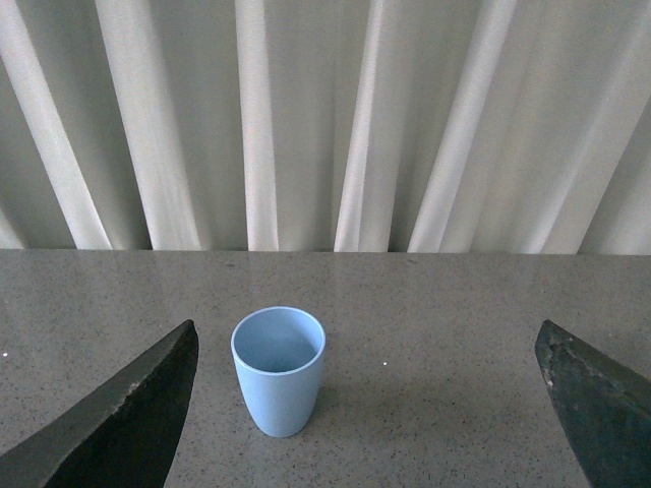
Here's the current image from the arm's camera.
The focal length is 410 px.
At what distance from the camera does point [172, 442] appear? I need it in m.
0.09
ok so point [429, 433] and point [467, 130], which one is further away from the camera in this shot
point [467, 130]
Is it point [329, 315] or point [475, 276] that's closer to the camera?
point [329, 315]
I need to know if point [240, 197] is closer than 0.4 m to the camera. Return a boolean.
False
Depth reading at point [574, 111]? I need it in m.
0.53
